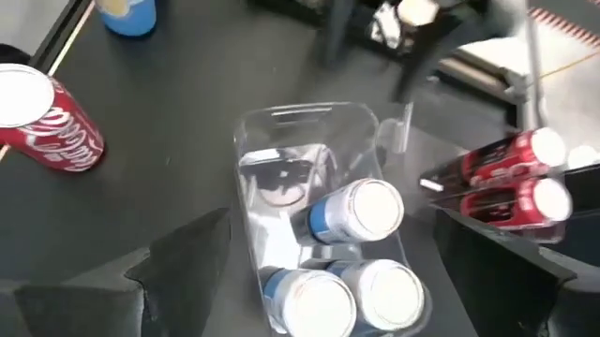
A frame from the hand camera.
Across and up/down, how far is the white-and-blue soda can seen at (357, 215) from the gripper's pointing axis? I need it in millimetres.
45 millimetres to the right, 93 millimetres down.
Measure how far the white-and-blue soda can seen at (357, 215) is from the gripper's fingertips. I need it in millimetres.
About 200 millimetres.
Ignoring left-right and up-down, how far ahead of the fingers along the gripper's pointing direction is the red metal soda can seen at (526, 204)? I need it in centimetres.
About 25.2 centimetres.
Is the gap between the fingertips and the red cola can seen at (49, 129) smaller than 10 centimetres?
No.
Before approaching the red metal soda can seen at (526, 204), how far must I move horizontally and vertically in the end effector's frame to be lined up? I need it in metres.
0.278 metres to the right, 0.122 metres down.
